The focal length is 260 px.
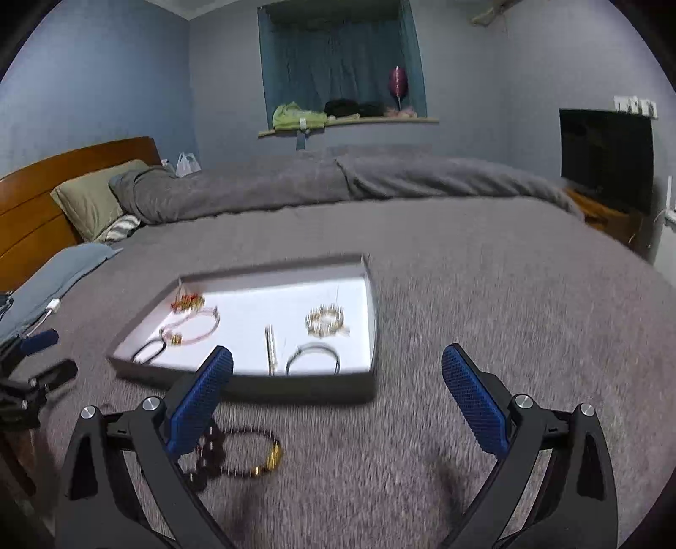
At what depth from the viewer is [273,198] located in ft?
2.555

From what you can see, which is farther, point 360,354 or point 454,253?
point 454,253

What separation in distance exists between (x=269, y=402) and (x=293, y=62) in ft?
10.350

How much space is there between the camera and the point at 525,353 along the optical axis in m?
0.176

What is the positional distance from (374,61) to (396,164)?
2448 mm

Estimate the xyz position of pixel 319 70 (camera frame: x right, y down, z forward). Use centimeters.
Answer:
(-17.0, -225.2, 218.1)

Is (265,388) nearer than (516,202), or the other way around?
(265,388)

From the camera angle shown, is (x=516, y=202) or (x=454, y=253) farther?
(x=516, y=202)

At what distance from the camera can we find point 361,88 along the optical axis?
227.8 centimetres

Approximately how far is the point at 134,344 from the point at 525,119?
2.567 metres

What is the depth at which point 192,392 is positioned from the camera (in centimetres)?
7.1

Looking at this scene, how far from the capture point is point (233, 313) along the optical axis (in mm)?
311

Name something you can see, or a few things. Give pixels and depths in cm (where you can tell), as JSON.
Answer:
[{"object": "grey blanket", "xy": [486, 296], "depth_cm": 26.4}, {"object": "wooden headboard", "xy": [38, 203]}, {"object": "shallow grey tray", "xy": [254, 387], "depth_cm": 17.7}, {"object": "pearl ring clip", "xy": [324, 321]}, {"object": "pearl bar clip", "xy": [271, 349], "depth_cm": 24.2}, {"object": "silver bangle", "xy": [313, 358]}]

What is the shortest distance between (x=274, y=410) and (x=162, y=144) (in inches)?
88.80

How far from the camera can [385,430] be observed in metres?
0.149

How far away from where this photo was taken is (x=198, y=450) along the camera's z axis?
5.55 inches

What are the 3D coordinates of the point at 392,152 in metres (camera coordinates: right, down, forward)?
(0.277, -0.600, 1.130)

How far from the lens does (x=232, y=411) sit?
177 mm
